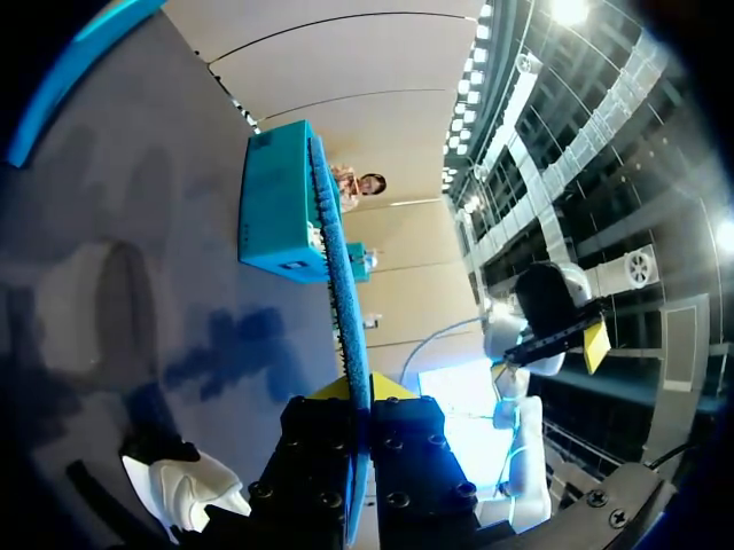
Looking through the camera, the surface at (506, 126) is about 394 centimetres away.
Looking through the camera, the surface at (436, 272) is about 246 centimetres away.
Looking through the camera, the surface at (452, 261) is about 249 centimetres away.
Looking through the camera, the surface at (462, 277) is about 240 centimetres away.
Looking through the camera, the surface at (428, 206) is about 278 centimetres away.
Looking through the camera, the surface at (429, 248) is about 258 centimetres away.
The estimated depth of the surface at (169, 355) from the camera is 21 centimetres.
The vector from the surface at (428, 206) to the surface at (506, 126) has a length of 369 centimetres.
